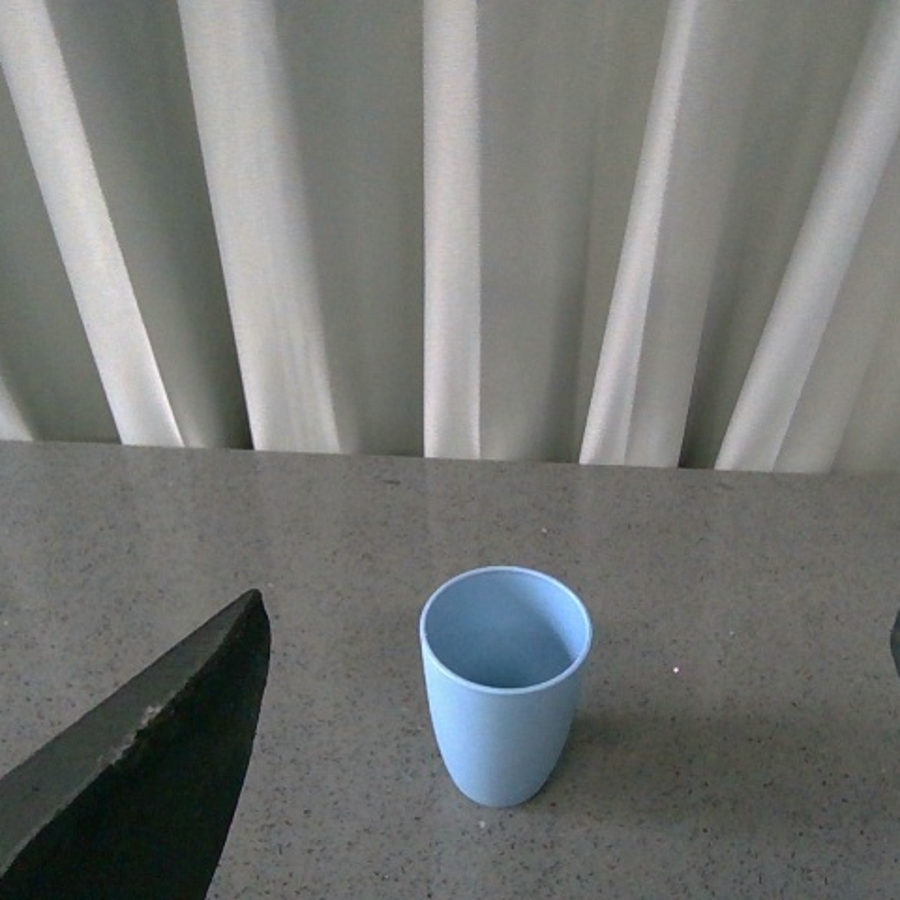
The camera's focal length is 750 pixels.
For a straight-on approach to the blue cup, what lateral and vertical repositioning does the gripper need first? (in centimetres) Answer in JSON. Positive means right and up.
=> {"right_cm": -0.7, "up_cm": -20.0}
By how much should the gripper move forward to bring its tips level with the blue cup? (in centimetres) Answer in JSON.
=> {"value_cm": 21.2}
